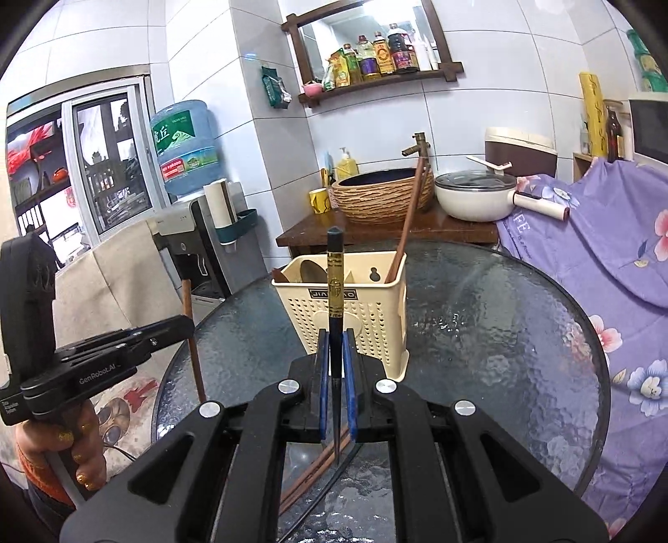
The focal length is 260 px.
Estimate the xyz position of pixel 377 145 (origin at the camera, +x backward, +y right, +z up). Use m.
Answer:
(-1.093, 0.202, 0.581)

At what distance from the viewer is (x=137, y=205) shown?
91.8cm

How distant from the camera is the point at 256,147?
89.7 centimetres

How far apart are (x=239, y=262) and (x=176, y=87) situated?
39.47 inches

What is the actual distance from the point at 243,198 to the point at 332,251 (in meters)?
1.062

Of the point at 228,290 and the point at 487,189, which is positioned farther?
the point at 228,290

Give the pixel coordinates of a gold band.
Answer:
(335, 288)

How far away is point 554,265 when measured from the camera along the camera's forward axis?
0.496 meters

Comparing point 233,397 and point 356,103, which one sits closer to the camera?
point 233,397

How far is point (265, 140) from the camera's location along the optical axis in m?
0.913

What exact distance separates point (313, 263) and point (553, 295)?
1.429 feet

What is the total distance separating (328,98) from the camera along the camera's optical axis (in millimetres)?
1056

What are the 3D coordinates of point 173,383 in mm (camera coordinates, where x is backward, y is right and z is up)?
(-370, -295, -210)

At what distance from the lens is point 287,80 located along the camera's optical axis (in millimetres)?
980

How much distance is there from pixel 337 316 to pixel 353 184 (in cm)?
100.3

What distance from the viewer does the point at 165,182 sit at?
33.53 inches

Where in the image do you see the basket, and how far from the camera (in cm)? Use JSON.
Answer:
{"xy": [368, 318], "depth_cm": 26.0}

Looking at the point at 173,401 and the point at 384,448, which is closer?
the point at 384,448

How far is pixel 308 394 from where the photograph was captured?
0.076 meters
